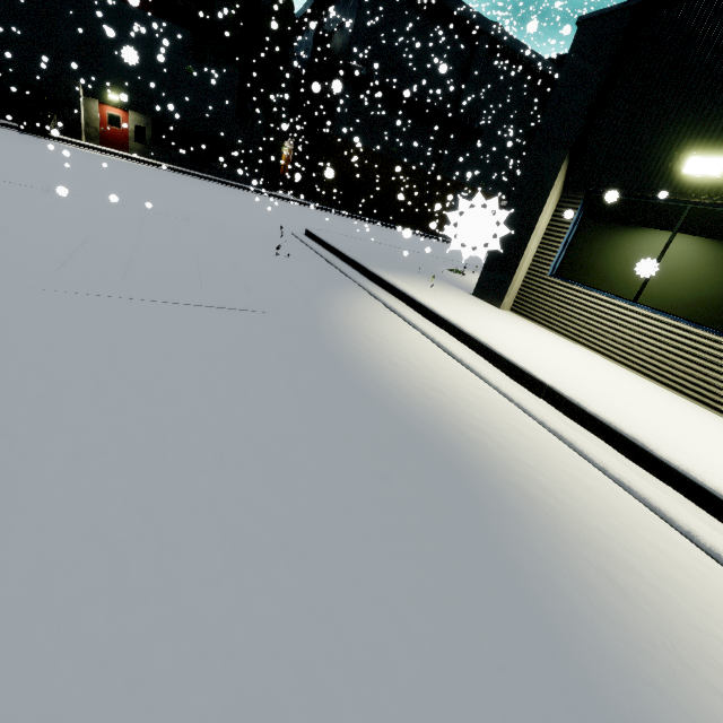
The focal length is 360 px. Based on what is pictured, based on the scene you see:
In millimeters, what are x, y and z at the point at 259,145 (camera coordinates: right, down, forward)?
(-7168, -15167, 25344)

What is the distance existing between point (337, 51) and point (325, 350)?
114 ft

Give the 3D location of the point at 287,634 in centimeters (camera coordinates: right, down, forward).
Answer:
(-28, 101, 134)

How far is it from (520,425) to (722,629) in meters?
1.76

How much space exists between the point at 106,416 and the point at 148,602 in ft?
3.93

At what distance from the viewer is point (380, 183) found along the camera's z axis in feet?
101

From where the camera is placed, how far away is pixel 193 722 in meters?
1.07

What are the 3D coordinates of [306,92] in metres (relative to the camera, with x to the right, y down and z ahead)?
(-5.07, -24.94, 33.47)

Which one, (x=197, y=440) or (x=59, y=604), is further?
(x=197, y=440)

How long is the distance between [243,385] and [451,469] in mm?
1651

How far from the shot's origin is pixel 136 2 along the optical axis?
19.1 feet

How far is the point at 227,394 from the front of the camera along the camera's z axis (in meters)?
2.61

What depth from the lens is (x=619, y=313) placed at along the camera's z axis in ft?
18.4

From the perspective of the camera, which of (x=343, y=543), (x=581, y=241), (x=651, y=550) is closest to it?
(x=343, y=543)

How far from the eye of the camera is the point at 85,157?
16.0m

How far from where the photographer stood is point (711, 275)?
4773 mm

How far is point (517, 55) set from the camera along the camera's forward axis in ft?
97.5

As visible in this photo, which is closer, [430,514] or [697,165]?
[430,514]

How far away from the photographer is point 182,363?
2.85m

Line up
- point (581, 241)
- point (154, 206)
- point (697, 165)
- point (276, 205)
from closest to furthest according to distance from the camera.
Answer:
point (697, 165)
point (581, 241)
point (154, 206)
point (276, 205)

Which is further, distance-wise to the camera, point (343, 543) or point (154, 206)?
point (154, 206)

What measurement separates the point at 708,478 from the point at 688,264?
3.67m

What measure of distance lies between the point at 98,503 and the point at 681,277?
685 centimetres
